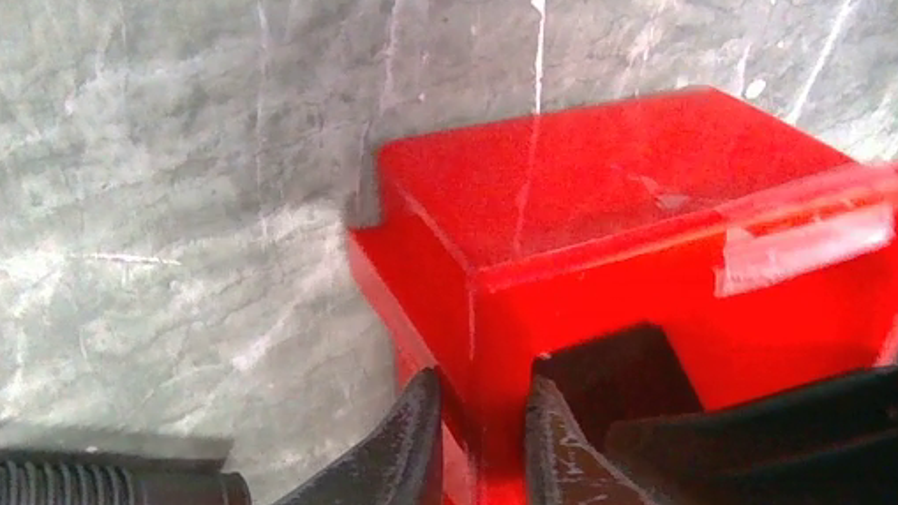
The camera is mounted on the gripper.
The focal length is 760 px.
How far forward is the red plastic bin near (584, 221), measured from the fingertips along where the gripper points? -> That'd be 1.0 inches.
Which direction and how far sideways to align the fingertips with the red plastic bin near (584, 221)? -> Roughly 0.7 inches to the right for the red plastic bin near (584, 221).
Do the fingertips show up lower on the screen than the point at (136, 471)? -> No.
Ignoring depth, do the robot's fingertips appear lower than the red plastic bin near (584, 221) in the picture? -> Yes.
